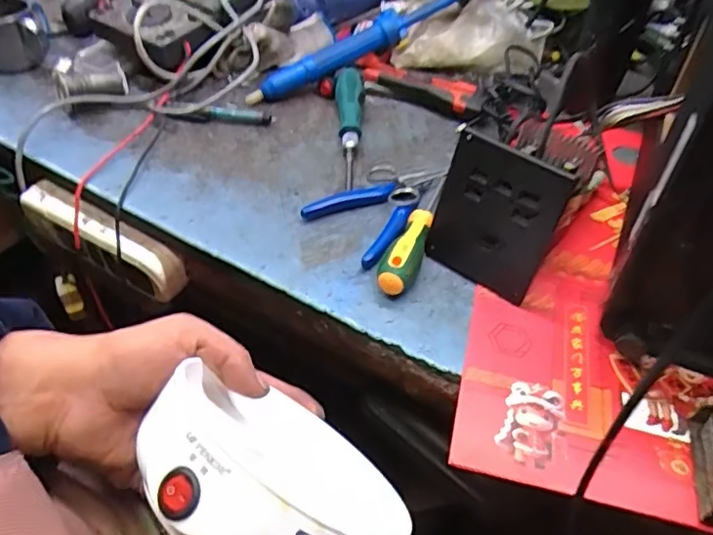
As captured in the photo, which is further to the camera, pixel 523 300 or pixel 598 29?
pixel 598 29

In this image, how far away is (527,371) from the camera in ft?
1.354

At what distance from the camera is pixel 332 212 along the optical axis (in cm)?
52.4

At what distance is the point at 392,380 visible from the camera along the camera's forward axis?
1.614 ft

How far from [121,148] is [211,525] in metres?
0.406

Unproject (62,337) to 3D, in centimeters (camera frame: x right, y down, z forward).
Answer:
(-17.5, 4.1, 35.6)

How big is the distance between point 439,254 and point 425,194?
8.0cm

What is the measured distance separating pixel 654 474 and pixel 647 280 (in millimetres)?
122

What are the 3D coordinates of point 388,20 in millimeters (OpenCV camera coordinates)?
(35, -273, 648)

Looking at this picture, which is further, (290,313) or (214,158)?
(214,158)

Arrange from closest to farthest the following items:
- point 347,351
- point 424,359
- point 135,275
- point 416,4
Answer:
point 424,359 < point 347,351 < point 135,275 < point 416,4

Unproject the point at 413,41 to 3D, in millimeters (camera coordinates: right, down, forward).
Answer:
(64, -251, 652)

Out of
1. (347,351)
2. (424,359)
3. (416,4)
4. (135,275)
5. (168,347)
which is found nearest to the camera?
(168,347)

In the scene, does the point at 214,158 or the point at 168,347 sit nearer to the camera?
the point at 168,347

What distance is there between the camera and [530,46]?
68.0 centimetres

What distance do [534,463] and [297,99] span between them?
1.461 ft

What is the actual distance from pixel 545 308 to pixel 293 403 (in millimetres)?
202

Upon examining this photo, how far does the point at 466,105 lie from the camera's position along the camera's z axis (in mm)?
611

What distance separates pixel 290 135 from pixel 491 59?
9.89 inches

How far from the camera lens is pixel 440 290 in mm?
464

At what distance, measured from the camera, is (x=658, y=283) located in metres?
0.394

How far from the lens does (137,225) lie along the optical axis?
0.521 metres

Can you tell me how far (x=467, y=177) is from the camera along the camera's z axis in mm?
442
